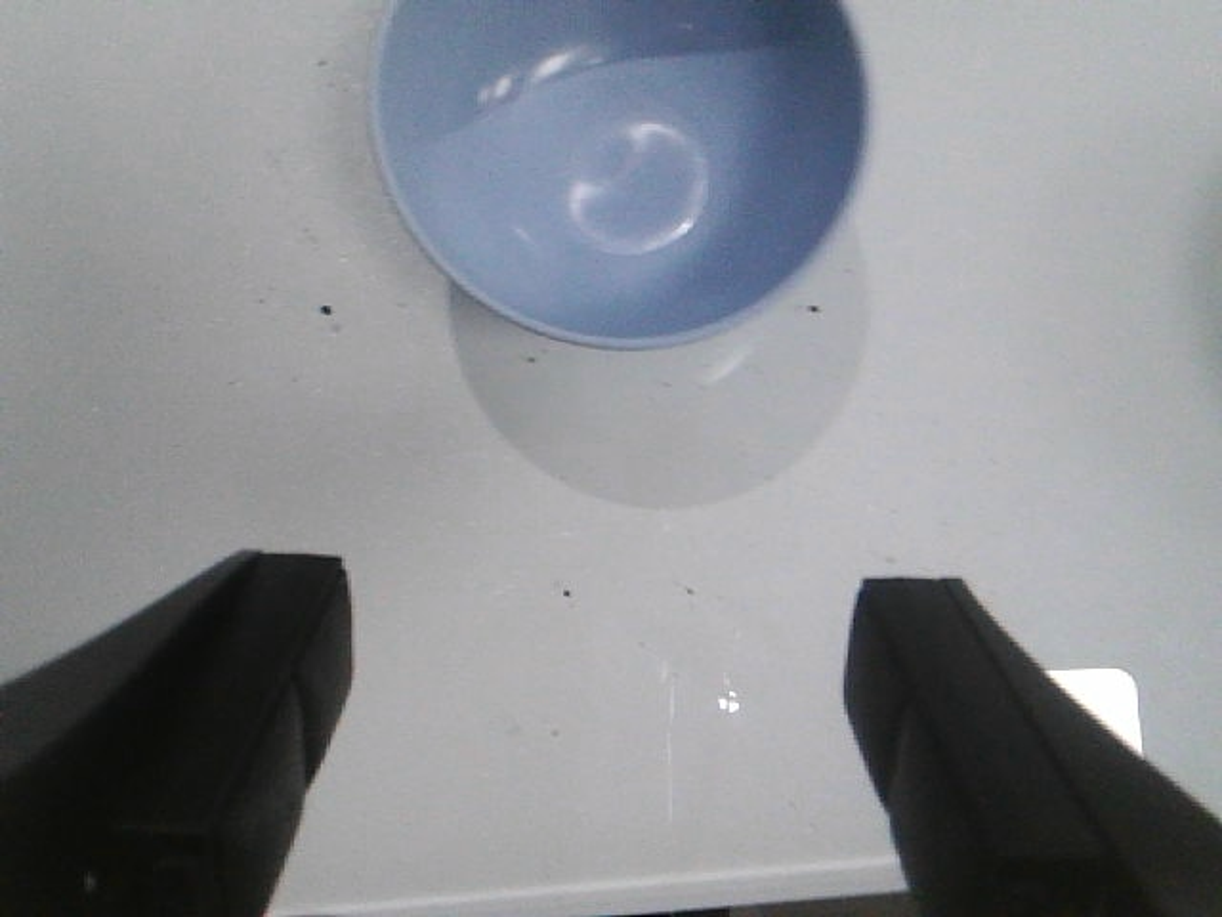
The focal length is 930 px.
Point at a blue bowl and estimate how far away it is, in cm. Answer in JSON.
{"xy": [621, 170], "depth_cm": 30.8}
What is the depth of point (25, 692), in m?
0.078
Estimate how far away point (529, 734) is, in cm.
28.8
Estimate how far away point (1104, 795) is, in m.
0.075
